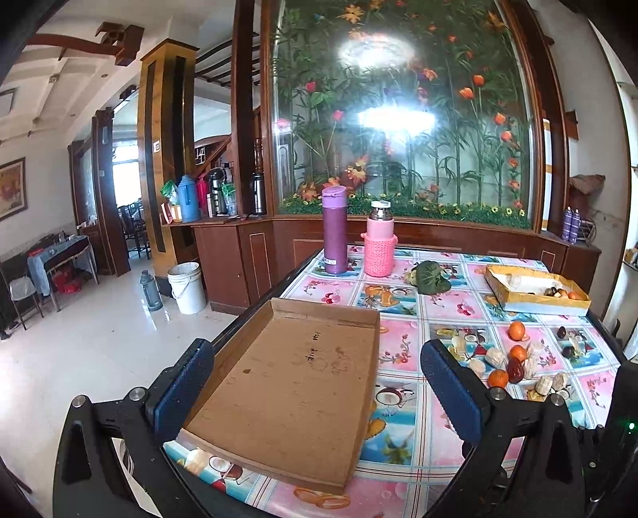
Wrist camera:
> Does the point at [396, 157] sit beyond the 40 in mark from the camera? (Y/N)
Y.
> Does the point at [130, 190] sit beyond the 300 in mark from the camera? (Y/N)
N.
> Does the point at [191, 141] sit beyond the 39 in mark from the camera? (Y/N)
Y.
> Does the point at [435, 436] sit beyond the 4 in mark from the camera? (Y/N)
Y.
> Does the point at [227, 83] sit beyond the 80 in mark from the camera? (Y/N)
Y.
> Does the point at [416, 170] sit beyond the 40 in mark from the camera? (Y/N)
Y.
